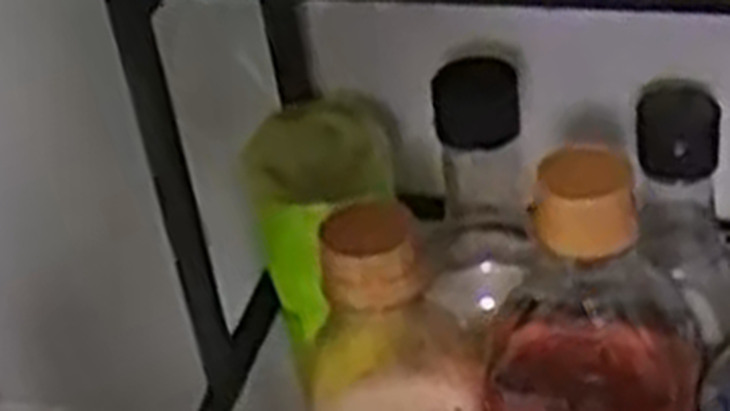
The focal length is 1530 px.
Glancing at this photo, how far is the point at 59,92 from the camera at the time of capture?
36.30 inches

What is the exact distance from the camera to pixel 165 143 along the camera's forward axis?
55.5 cm

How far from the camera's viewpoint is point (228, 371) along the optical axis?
621 millimetres

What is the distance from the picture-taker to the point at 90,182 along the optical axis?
39.64 inches

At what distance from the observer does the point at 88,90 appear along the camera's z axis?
3.032 ft

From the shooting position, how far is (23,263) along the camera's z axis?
1.065m

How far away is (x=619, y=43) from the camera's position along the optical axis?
0.630 meters

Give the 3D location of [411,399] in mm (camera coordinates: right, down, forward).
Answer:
(18, 76, 596)

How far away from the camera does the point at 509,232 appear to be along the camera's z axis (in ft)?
2.046

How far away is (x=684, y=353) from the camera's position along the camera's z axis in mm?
551
